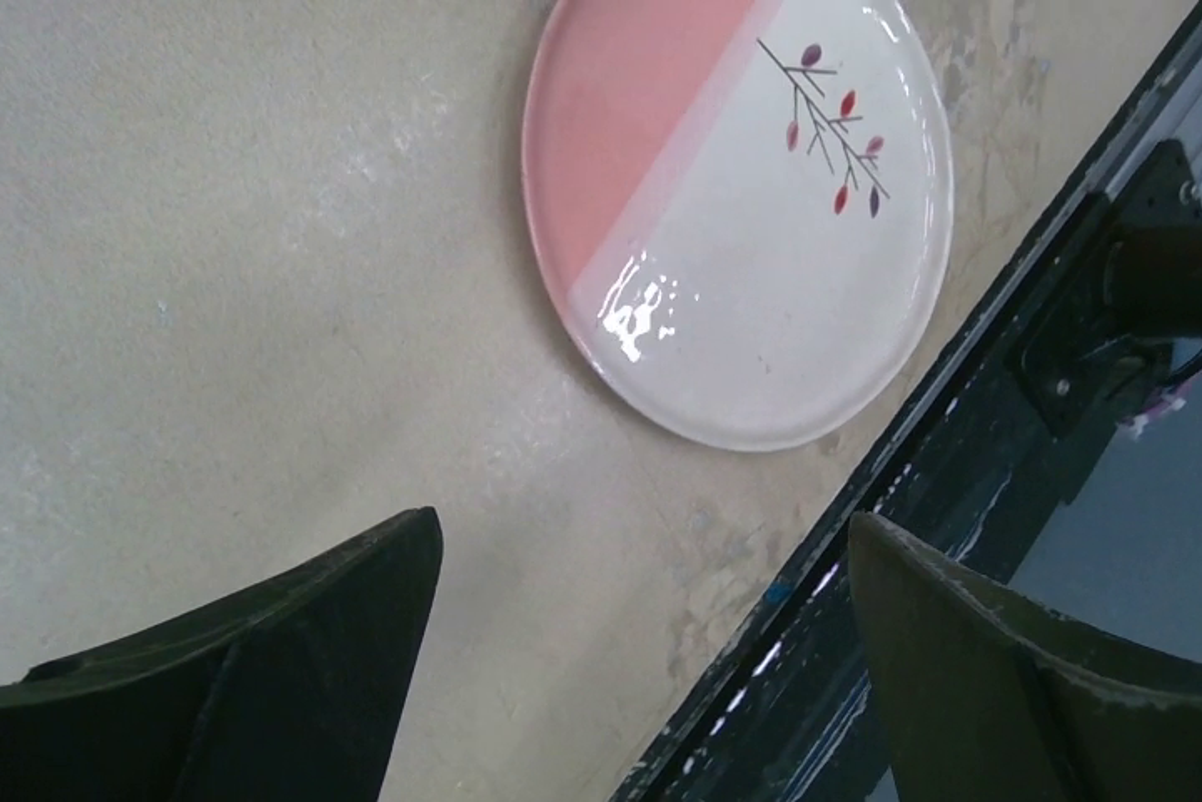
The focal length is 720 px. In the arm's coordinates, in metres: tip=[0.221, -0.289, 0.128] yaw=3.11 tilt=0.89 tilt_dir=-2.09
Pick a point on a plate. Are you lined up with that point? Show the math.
Plate: at (738, 159)
Where the gripper would land if lowered straight down: (482, 448)
Gap right in the image ≈ 0.103 m
Gap up in the image ≈ 0.110 m
Image right, in the arm's axes = (cos(yaw), sin(yaw)) = (cos(3.11), sin(3.11)) = (-1.000, 0.032)
Image up, in the arm's axes = (-sin(yaw), cos(yaw)) = (-0.032, -1.000)
Move = gap right * image right + gap up * image up = 0.103 * (-1.000, 0.032) + 0.110 * (-0.032, -1.000) = (-0.107, -0.107) m
New position = tip + move = (0.221, -0.289) + (-0.107, -0.107) = (0.114, -0.396) m
Distance to move = sqrt((-0.107)^2 + (-0.107)^2) = 0.151 m
Lined up (within 0.02 m)? 0.151 >= 0.02, so no
